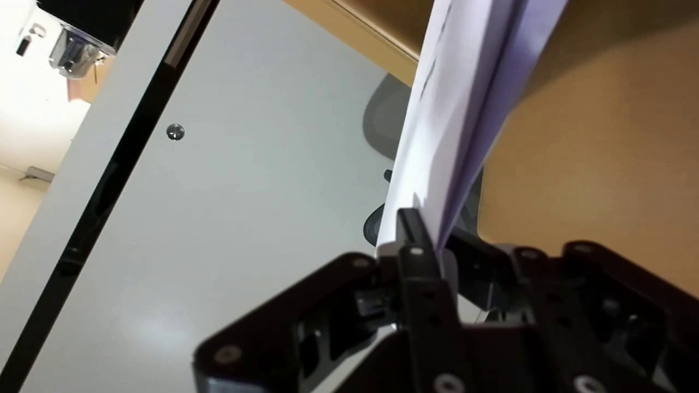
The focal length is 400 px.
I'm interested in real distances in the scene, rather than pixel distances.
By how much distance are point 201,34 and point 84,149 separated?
597 millimetres

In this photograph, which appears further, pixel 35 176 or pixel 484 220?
pixel 35 176

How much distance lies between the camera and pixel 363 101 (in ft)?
5.83

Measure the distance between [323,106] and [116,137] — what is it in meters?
0.80

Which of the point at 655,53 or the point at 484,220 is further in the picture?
the point at 484,220

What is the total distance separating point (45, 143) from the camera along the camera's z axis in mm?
4172

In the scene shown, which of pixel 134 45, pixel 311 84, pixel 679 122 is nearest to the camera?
pixel 679 122

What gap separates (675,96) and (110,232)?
1.72 meters

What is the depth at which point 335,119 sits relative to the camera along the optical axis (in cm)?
174.7

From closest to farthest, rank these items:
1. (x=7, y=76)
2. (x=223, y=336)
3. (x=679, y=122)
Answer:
1. (x=223, y=336)
2. (x=679, y=122)
3. (x=7, y=76)

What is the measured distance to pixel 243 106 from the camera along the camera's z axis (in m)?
1.62

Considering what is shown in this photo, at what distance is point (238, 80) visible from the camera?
159.3 cm

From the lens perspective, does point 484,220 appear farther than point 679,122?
Yes

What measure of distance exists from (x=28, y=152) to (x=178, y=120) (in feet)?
12.24

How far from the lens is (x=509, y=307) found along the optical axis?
9.4 centimetres

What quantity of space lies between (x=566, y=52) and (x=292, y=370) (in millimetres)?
410

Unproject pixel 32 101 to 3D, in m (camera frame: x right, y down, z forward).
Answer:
(-3.237, -0.972, 4.070)

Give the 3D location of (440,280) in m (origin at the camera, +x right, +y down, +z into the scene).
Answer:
(0.023, 0.022, 0.105)

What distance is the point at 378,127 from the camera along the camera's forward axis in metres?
1.83

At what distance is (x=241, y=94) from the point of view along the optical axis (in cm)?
160.5

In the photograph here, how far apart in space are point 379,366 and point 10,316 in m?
1.83

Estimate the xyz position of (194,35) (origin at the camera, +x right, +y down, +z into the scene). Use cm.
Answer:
(-60.4, -62.3, 153.8)

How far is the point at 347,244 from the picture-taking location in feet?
6.19
